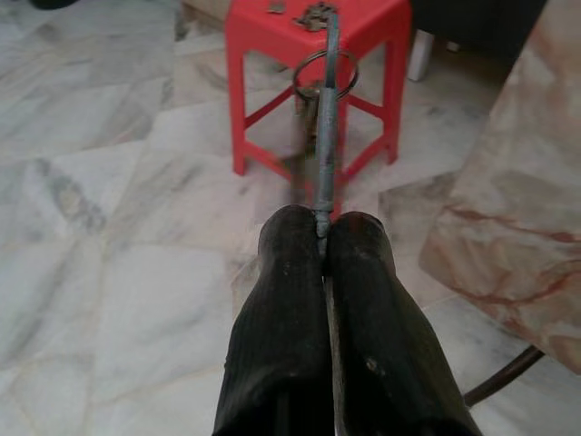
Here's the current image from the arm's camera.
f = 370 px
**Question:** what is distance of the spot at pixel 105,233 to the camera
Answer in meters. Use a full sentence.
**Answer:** The spot at pixel 105,233 sits 0.919 m from the camera.

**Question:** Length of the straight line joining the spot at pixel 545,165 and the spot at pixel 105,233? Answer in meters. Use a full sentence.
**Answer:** Taking depth into account, the spot at pixel 545,165 and the spot at pixel 105,233 are 0.917 m apart.

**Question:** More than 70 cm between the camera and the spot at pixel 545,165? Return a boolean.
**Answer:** false

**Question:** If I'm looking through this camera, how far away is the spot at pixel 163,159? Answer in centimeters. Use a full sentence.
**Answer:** From where the picture was taken, the spot at pixel 163,159 is about 105.5 cm away.

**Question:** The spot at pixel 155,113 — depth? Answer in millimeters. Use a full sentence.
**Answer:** The range from the camera to the spot at pixel 155,113 is 1183 mm.

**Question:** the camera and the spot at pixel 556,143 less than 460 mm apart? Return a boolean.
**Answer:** true

